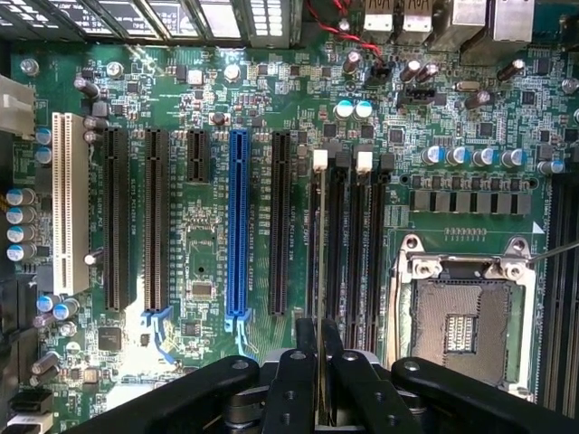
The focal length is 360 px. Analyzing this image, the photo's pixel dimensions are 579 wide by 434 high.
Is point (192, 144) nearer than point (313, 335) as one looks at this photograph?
No

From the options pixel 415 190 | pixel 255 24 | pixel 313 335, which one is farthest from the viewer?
pixel 415 190

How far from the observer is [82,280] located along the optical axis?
0.569 ft

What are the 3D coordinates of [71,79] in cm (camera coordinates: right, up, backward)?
(-10.9, 7.1, -17.5)

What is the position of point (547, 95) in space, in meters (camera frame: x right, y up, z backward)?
(0.131, 0.064, -0.178)

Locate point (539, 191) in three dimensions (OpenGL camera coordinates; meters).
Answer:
(0.129, 0.015, -0.181)

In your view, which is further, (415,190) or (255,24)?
(415,190)

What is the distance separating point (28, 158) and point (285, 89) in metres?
0.134

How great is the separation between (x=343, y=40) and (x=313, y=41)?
0.048 ft

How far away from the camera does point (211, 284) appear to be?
0.183 meters

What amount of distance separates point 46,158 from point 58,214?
29mm

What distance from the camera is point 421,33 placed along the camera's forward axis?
6.39 inches

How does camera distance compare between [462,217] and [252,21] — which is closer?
[252,21]

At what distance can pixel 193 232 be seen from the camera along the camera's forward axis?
0.181 m

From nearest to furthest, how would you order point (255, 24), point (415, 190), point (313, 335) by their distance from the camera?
point (313, 335), point (255, 24), point (415, 190)

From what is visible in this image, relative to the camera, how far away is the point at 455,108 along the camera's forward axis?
178 millimetres

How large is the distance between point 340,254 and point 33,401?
0.566 ft

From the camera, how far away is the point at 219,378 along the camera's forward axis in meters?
0.092

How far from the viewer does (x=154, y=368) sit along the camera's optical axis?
0.607ft

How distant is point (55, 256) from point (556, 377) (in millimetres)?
260

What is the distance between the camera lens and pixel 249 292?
0.601ft

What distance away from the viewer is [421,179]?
0.180m

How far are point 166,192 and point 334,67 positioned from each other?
10.4cm
